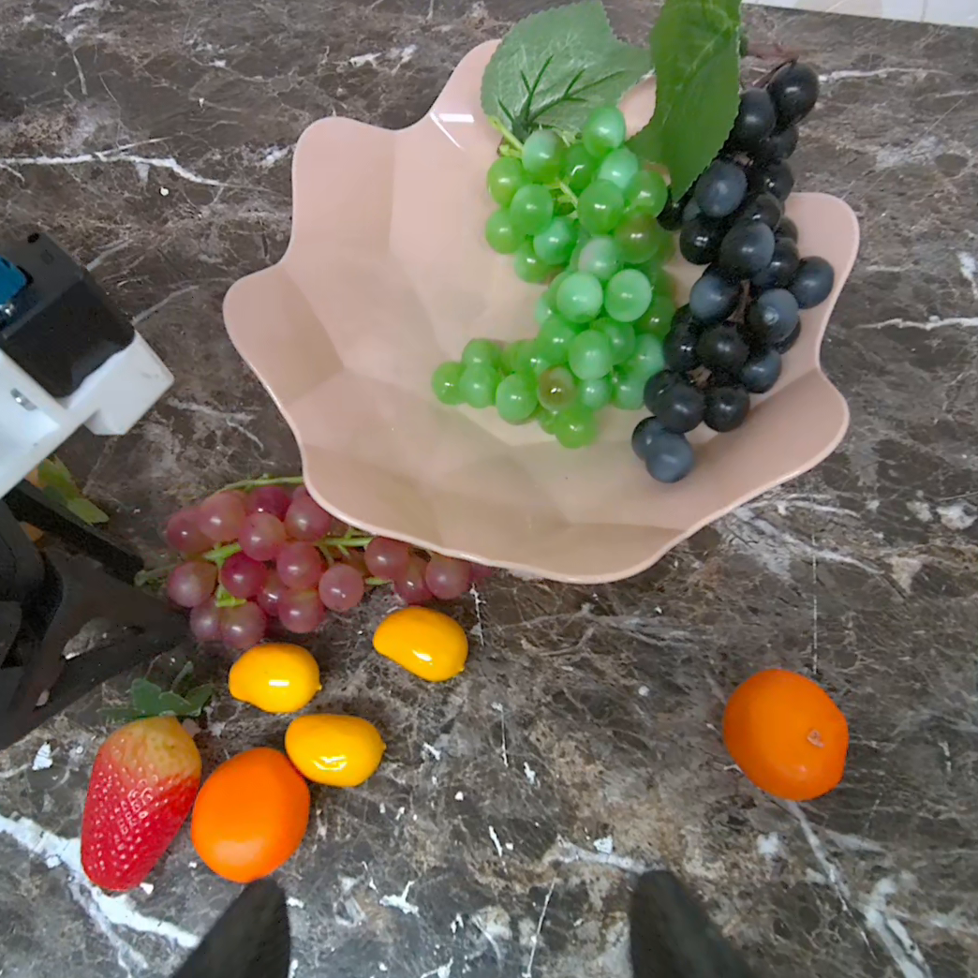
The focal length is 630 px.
Question: Tap the long strawberry at (146,767) on its side farthest from the leaf at (696,37). Does it scoot right or left as the camera sees it?
A) left
B) right
Answer: B

Question: Suppose the gripper grabbed at its current spot and missed the leaf at (696,37); from the camera's view, was the leaf at (696,37) to the right or left of the miss?
A) left
B) right
Answer: B

